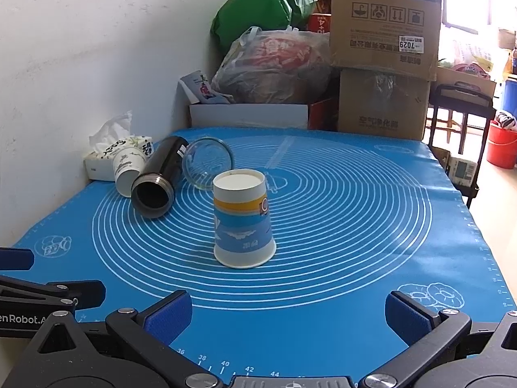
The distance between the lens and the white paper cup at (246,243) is 0.29 m.
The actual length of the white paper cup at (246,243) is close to 0.10 m.
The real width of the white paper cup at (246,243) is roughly 0.05 m.
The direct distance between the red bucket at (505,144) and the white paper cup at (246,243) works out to 2.28 m.
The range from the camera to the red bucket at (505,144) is 1.79 m.
